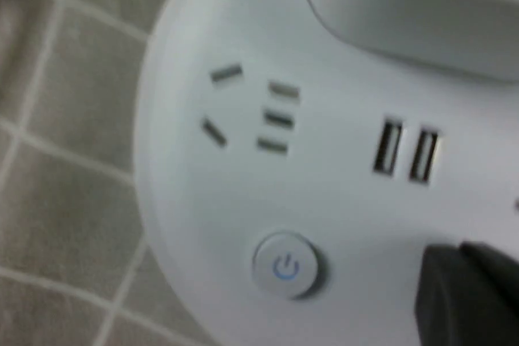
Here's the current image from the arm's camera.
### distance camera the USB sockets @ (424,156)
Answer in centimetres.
roughly 12.7 centimetres

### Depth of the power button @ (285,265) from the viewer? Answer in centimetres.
roughly 12.7 centimetres

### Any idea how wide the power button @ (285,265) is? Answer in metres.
roughly 0.016 metres

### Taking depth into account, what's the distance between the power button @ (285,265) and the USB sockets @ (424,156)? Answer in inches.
roughly 1.7 inches

